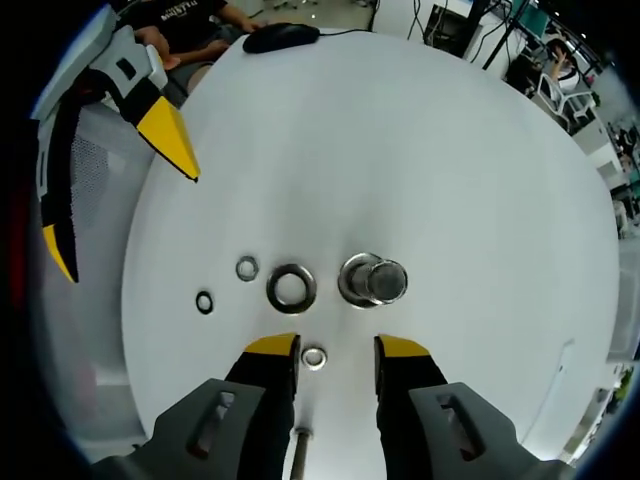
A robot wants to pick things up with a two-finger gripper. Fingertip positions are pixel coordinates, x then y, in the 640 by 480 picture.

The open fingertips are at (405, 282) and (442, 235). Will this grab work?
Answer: No

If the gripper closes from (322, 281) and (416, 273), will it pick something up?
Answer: Yes

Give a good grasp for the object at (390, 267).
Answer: [[369, 318], [373, 243]]

